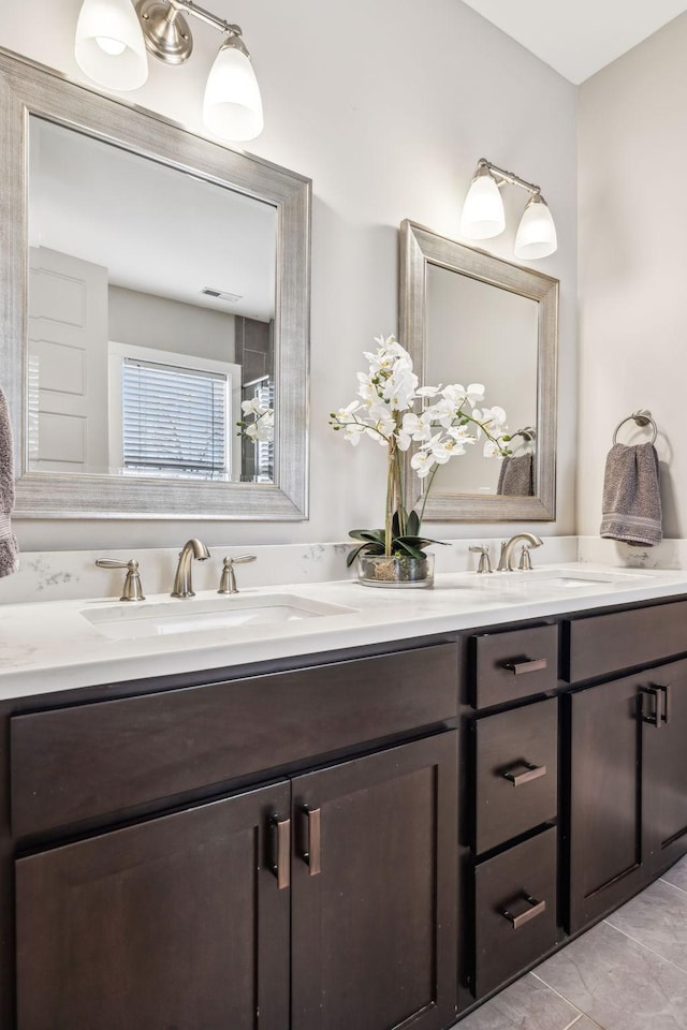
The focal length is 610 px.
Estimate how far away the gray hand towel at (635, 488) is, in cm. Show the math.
Edge pixels: (634, 444), (633, 545)
True size ≈ 33.2 cm
Apparent size = √((634 − 633)² + (545 − 444)²) = 101 px
Distance from the camera = focal length × true size ÷ apparent size = 610 × 33.2 ÷ 101 = 200.5 cm
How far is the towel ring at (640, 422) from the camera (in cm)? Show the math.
Edge pixels: (613, 432), (657, 432)
True size ≈ 15.3 cm
Apparent size = 657 − 613 = 44 px
Distance from the camera = focal length × true size ÷ apparent size = 610 × 15.3 ÷ 44 = 212.1 cm
